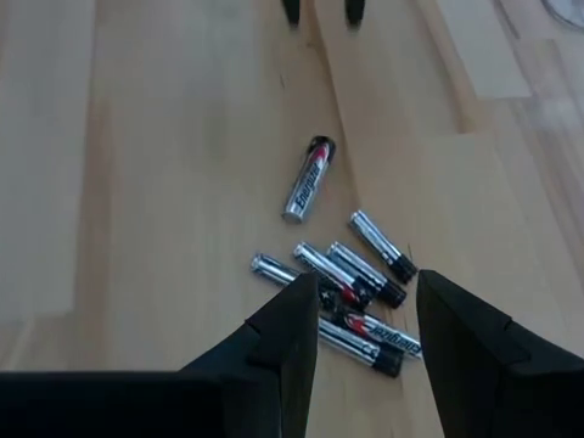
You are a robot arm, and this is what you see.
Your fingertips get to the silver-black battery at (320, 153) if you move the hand 1.2 centimeters left, 1.5 centimeters up and 11.3 centimeters forward.
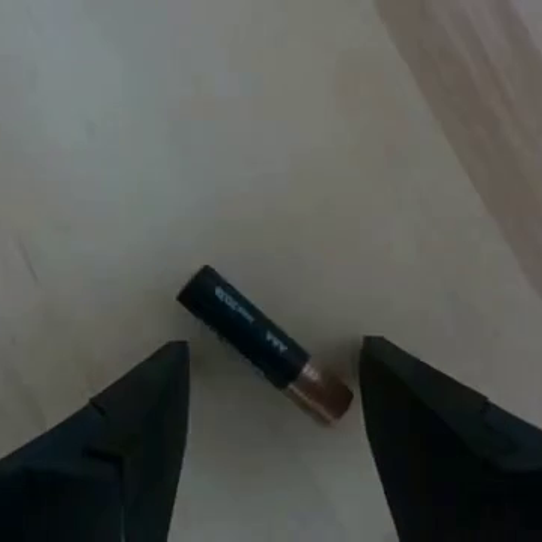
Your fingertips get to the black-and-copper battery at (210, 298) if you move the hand 1.2 centimeters left, 1.4 centimeters up and 0.1 centimeters back.
